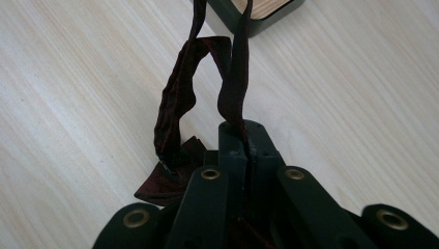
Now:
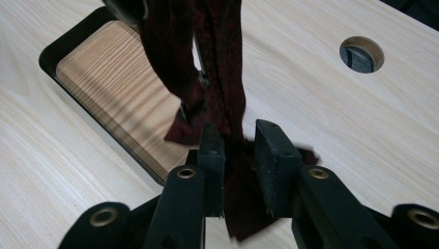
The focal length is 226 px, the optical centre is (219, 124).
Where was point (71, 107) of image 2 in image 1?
out of view
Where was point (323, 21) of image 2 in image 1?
out of view
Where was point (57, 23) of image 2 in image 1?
out of view
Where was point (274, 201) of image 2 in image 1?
on the gripper
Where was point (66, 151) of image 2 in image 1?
out of view
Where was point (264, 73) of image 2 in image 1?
out of view
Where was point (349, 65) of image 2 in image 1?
out of view
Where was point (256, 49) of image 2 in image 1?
out of view
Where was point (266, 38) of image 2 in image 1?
out of view
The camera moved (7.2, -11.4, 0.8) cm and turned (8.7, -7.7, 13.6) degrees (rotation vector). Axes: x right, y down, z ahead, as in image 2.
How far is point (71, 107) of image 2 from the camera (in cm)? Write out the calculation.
In image 1: out of view, so can't triangulate
Estimated depth ≈ 24.1 cm
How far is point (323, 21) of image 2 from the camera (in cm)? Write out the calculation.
In image 1: out of view, so can't triangulate
Estimated depth ≈ 27.1 cm
